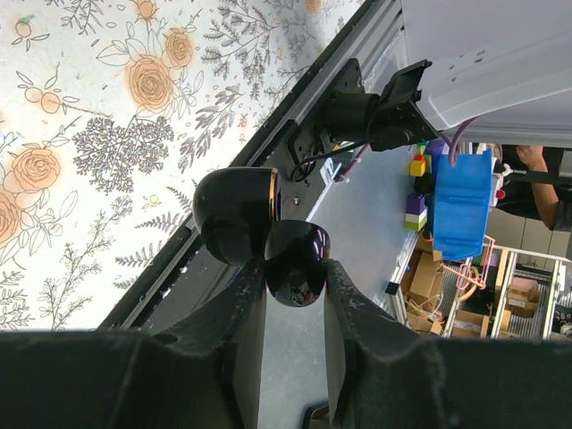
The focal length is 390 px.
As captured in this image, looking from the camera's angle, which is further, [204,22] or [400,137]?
[400,137]

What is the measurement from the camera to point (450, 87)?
376 millimetres

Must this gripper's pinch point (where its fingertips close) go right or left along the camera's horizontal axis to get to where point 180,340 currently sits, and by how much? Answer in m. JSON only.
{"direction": "left", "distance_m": 0.023}

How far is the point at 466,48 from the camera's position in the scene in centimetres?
67.9

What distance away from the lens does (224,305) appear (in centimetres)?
9.6

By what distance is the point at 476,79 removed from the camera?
35.8 centimetres

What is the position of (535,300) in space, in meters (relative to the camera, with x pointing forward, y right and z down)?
(3.620, 2.435, 0.841)

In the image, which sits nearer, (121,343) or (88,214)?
(121,343)

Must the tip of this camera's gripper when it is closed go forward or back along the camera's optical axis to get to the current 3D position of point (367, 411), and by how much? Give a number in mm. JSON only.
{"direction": "back", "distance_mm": 93}

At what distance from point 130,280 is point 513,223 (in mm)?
4198

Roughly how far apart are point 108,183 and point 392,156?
1.928 ft

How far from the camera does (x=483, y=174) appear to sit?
0.814 meters

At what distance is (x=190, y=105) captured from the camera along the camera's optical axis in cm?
33.7

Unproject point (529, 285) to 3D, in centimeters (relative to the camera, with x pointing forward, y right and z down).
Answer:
(367.5, 240.6, 70.2)

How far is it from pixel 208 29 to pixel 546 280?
4.272 meters

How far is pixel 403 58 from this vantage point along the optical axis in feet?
2.385

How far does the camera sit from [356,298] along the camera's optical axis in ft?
0.329

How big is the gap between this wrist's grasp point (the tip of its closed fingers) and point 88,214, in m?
0.194

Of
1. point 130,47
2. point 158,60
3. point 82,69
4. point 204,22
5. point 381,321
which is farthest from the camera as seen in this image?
point 204,22

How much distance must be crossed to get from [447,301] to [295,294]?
4000 mm

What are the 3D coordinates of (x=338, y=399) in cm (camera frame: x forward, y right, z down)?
(8.7, 1.2, 4.3)

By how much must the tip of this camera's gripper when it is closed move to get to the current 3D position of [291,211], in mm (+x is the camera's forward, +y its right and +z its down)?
(329, 4, -24)

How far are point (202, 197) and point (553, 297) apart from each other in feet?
14.322

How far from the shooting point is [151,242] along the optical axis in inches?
12.84

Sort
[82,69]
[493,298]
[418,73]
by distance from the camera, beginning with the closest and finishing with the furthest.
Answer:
1. [82,69]
2. [418,73]
3. [493,298]

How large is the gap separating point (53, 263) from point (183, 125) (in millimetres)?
148

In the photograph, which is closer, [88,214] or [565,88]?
[88,214]
